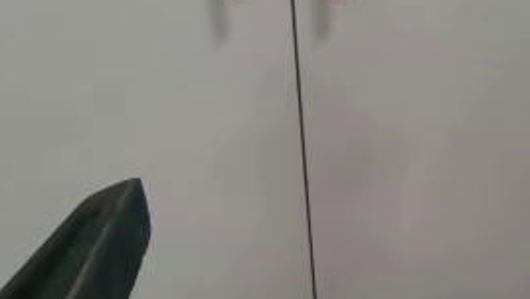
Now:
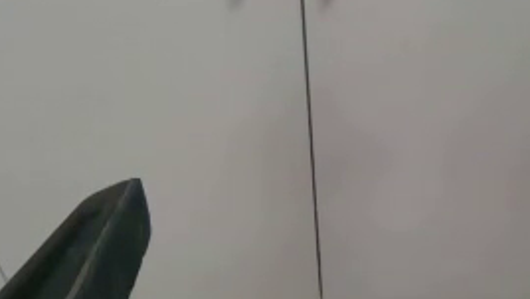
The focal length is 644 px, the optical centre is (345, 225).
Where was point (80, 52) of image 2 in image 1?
[47, 89]
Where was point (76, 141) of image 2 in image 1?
[47, 183]
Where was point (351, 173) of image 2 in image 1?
[349, 216]
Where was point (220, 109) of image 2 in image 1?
[205, 150]
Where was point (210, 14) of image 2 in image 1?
[192, 49]
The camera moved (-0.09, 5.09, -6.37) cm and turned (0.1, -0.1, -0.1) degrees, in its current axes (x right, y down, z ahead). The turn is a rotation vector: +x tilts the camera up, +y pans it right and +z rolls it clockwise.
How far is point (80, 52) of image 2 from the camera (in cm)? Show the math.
In image 1: (47, 89)
Lens distortion: small
With the camera's turn undone = (47, 89) rotated by (-0.1, 0.1, 0.1) degrees = (49, 90)
Parallax in y = 90 - 52 = 38 px
Pixels from centre = 90 - 225 = -135 px
Depth = (focal length * move down - pixels from centre * move ahead) / parallax = (644 * 5.09 - (-135) * (-6.37)) / 38 = (3277.96 - 859.95) / 38 = 2418.01 / 38 = 63.6 cm
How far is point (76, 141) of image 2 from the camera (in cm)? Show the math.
In image 1: (47, 183)
Lens distortion: small
With the camera's turn undone = (47, 183) rotated by (-0.1, 0.1, 0.1) degrees = (48, 184)
Parallax in y = 184 - 141 = 43 px
Pixels from centre = 184 - 225 = -41 px
Depth = (focal length * move down - pixels from centre * move ahead) / parallax = (644 * 5.09 - (-41) * (-6.37)) / 43 = (3277.96 - 261.17) / 43 = 3016.79 / 43 = 70.2 cm
